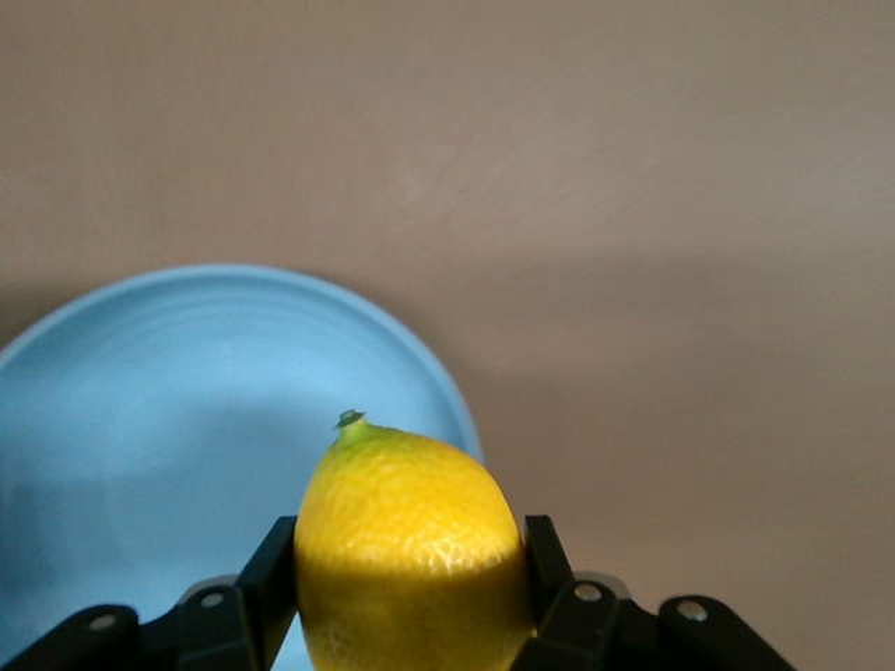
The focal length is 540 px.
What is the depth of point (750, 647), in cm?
9.3
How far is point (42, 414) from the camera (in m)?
0.199
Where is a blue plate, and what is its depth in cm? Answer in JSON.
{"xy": [168, 406], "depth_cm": 21.4}
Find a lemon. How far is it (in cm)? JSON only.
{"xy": [406, 537], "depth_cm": 12.6}
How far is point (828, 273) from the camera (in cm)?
29.3
